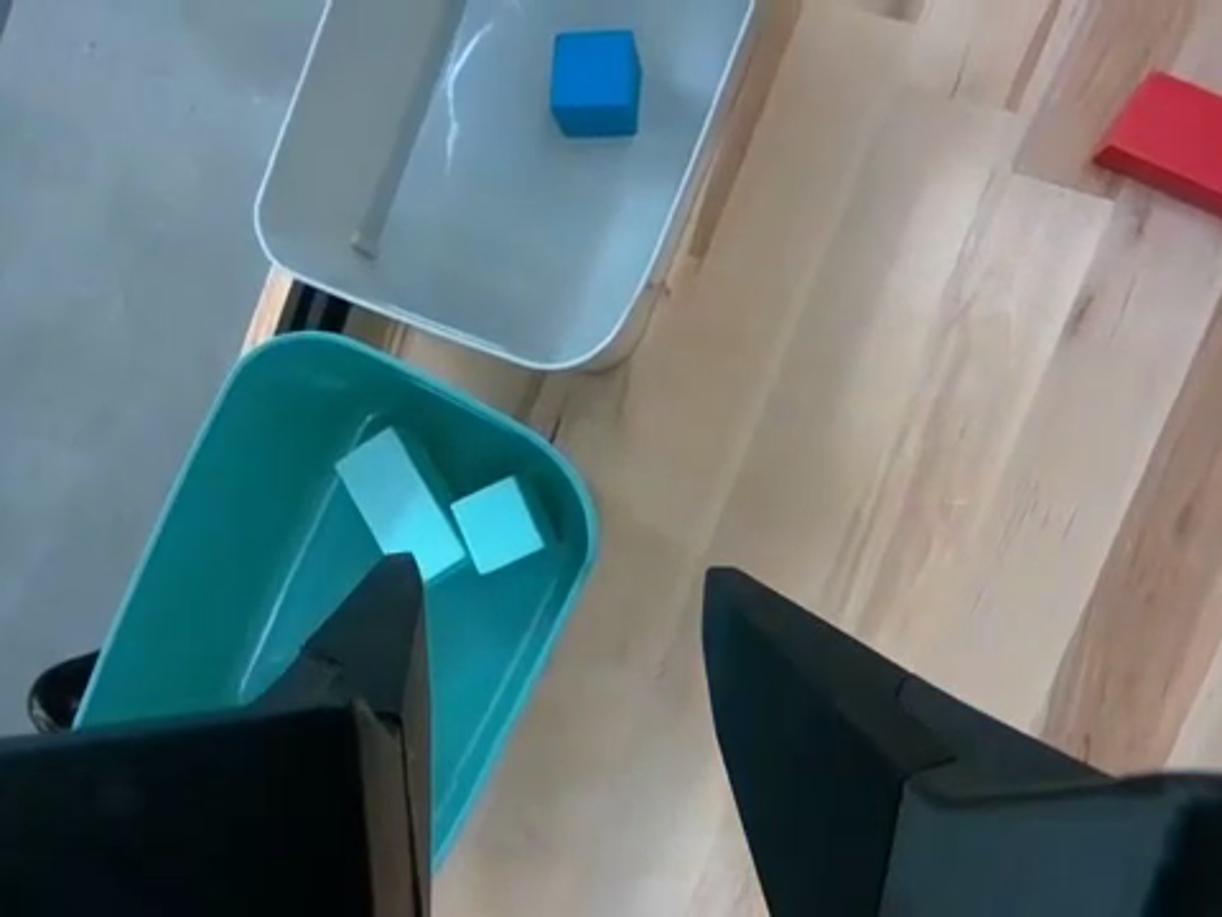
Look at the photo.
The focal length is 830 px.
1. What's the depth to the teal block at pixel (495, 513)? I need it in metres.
0.32
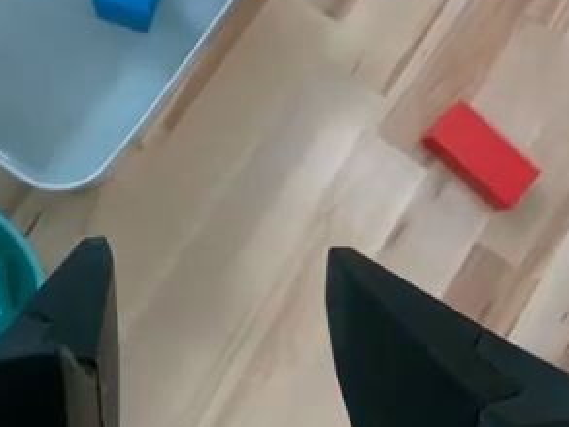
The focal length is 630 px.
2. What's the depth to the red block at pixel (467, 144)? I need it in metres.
0.35
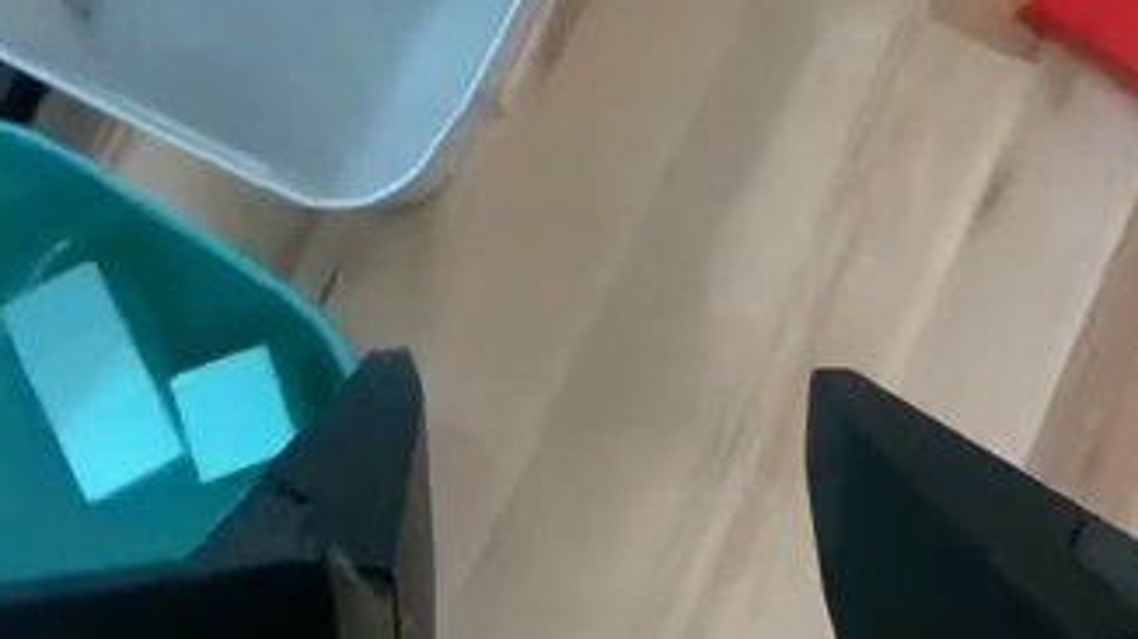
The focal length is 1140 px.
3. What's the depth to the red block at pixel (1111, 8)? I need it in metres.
0.33
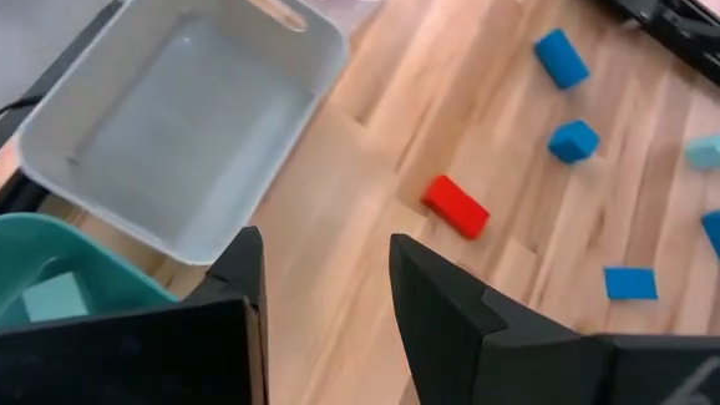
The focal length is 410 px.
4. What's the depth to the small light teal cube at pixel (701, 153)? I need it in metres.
0.47
